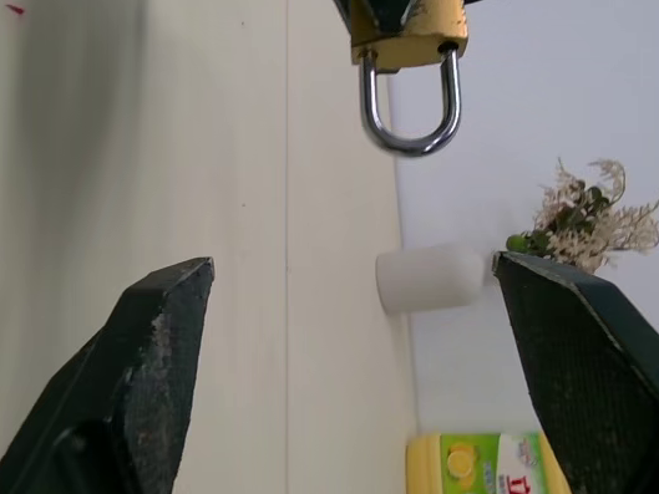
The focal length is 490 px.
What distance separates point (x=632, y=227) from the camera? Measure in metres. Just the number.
0.571

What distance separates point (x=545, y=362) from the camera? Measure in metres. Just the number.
0.086

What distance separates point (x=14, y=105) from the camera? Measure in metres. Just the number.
0.161

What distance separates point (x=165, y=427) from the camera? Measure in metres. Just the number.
0.073

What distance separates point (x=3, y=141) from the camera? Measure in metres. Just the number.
0.155

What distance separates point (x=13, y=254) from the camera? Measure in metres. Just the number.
0.152

